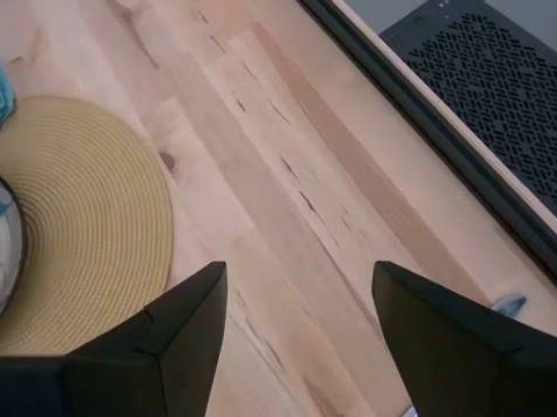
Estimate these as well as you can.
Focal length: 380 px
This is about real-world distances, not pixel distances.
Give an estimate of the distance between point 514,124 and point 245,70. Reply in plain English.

approx 0.452 meters

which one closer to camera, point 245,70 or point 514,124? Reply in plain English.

Point 245,70 is nearer.

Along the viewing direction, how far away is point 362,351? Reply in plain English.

The camera is 0.311 meters from point 362,351.

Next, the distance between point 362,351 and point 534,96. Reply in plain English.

0.550 meters or so.

